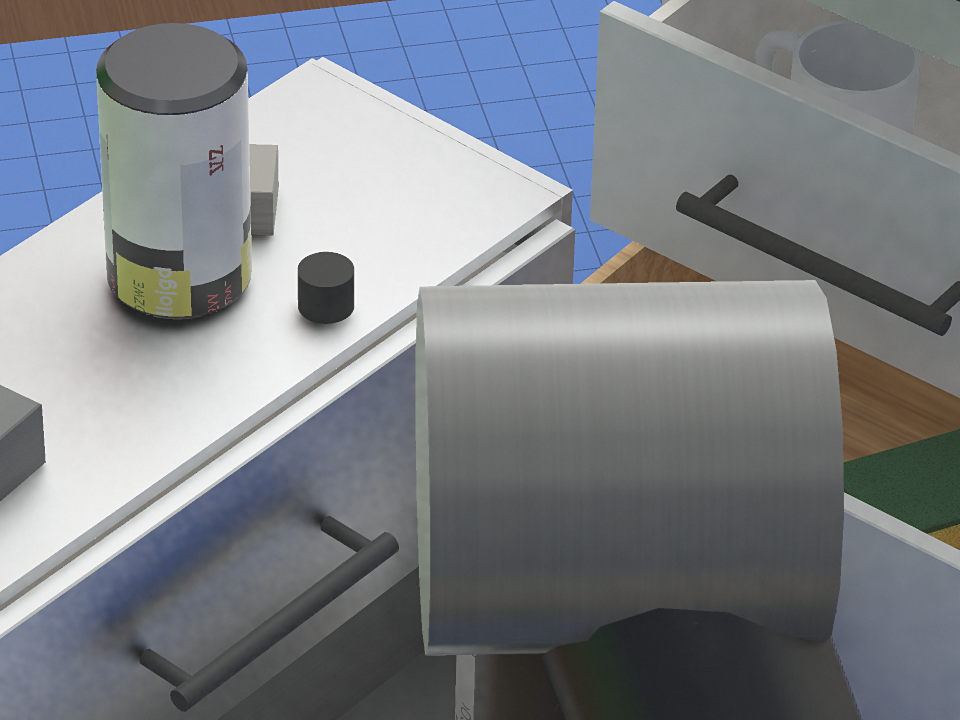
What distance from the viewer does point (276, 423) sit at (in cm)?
175.9

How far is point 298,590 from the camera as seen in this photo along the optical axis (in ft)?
5.974

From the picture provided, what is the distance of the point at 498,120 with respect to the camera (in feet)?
8.027

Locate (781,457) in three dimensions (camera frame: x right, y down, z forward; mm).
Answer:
(86, 28, 1135)

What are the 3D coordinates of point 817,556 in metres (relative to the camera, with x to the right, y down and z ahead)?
(0.097, 0.056, 1.142)

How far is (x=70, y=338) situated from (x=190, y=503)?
11.4cm

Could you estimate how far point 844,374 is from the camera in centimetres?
222.9

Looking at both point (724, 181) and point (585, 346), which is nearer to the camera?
point (585, 346)

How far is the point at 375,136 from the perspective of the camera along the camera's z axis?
6.257ft

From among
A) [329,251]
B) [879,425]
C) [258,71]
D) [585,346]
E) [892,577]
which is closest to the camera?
[585,346]

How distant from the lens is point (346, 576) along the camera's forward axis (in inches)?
70.12

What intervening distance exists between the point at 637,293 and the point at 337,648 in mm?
851

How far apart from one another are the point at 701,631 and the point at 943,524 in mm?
964

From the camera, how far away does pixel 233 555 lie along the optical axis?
5.789ft

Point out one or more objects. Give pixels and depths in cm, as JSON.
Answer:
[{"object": "can", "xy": [175, 170], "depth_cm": 173.9}]

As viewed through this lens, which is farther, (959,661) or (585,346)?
(959,661)

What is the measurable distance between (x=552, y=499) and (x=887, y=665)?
0.895 m

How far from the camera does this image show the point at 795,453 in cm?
113.5
